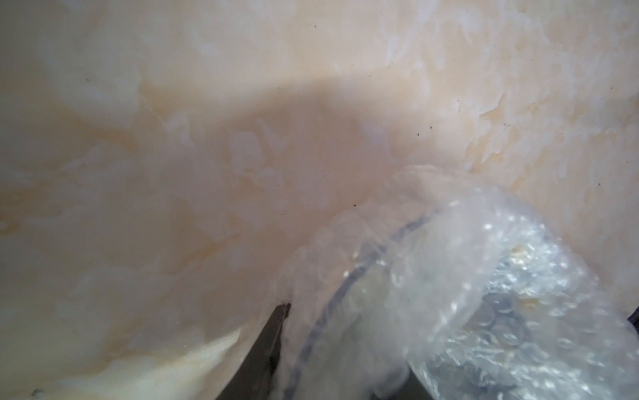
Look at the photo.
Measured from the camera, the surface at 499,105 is 14.8 cm away.
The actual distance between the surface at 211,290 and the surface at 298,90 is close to 8.8 cm.
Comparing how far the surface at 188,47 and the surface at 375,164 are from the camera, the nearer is the surface at 188,47.
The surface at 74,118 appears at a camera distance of 7.2 cm.
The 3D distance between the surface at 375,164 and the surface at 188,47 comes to 9.1 cm.
